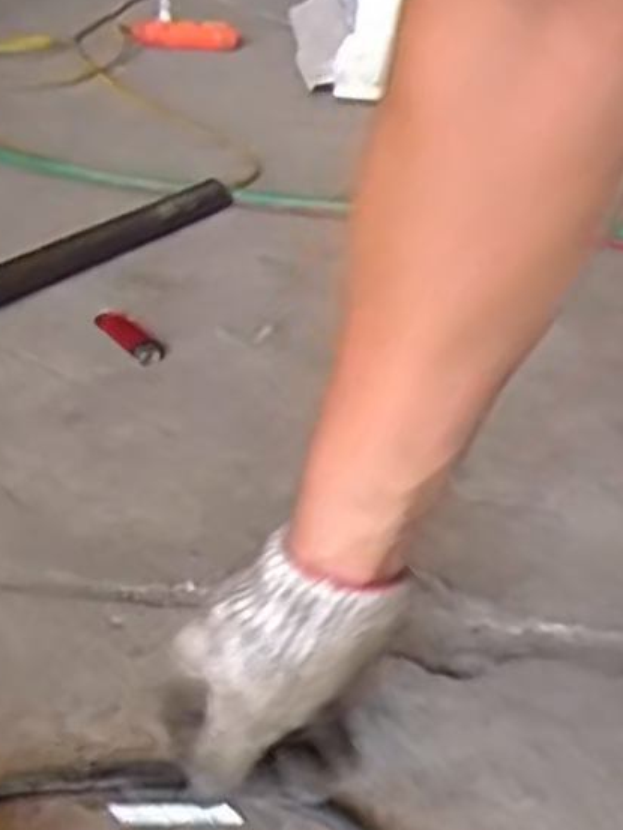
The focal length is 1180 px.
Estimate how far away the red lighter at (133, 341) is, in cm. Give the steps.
Edge pixels: (102, 311), (159, 360)
True size ≈ 6.2 cm
Apparent size = √((159 - 102)² + (360 - 311)²) = 75 px
Depth = focal length · true size / apparent size = 1180 · 6.2 / 75 = 97.5 cm
